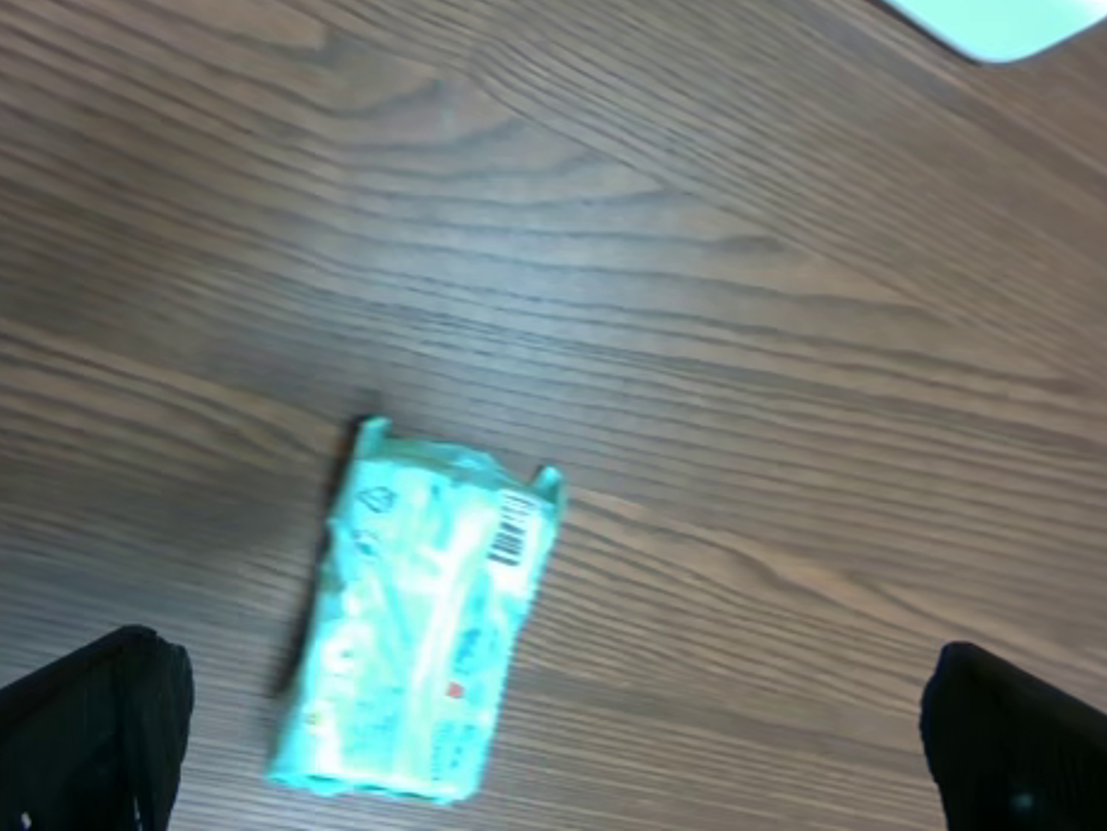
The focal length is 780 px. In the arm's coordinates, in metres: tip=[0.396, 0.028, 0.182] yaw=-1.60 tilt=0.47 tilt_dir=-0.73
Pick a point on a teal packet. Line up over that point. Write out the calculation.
Teal packet: pixel (441, 528)
Spot straight below the gripper: (382, 446)
Gap right in the image ~ 0.019 m
Gap up in the image ~ -0.027 m
Image right, in the arm's axes = (cos(yaw), sin(yaw)) = (cos(-1.60), sin(-1.60)) = (-0.029, -1.000)
Image up, in the arm's axes = (-sin(yaw), cos(yaw)) = (1.000, -0.029)
Move = gap right * image right + gap up * image up = 0.019 * (-0.029, -1.000) + (-0.027) * (1.000, -0.029) = (-0.028, -0.018) m
Goal = tip + move = (0.396, 0.028) + (-0.028, -0.018) = (0.368, 0.010) m
Distance to move = sqrt((-0.028)**2 + (-0.018)**2) = 0.033 m
Lined up already (within 0.02 m)? 0.033 >= 0.02, so no
